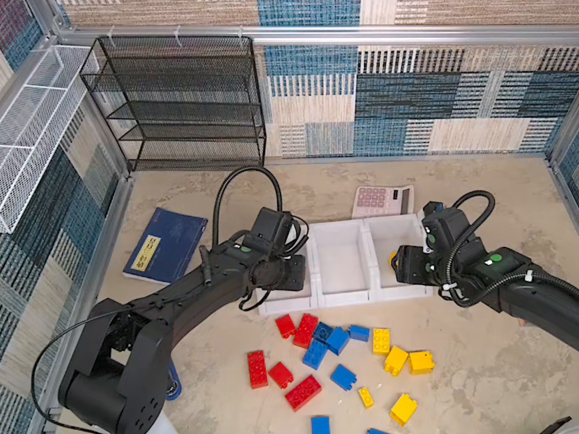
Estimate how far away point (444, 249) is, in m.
0.681
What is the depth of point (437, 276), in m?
0.736
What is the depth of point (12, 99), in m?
0.792
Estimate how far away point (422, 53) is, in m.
1.030
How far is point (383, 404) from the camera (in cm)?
82.9
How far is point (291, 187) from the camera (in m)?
1.177
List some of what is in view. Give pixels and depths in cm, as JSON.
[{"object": "red lego low brick", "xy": [309, 387], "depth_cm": 83.5}, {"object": "yellow lego right brick", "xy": [421, 363], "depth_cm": 85.6}, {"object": "pink calculator", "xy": [370, 200], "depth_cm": 112.0}, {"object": "red lego square brick", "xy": [286, 326], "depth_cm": 91.4}, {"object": "red lego eight-stud brick", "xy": [307, 325], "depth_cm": 91.0}, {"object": "yellow lego front brick", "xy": [405, 406], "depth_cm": 80.7}]
